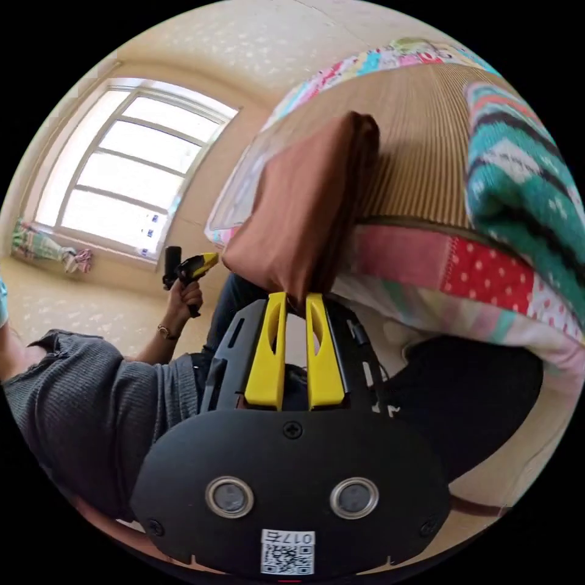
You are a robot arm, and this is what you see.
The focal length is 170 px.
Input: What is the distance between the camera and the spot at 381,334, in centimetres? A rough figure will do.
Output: 67
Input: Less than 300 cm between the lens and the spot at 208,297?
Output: yep
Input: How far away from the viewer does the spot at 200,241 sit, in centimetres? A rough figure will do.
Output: 143
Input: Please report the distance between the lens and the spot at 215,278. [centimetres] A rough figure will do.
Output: 159
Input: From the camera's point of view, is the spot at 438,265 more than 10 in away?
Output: nope
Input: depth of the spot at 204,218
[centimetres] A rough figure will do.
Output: 138
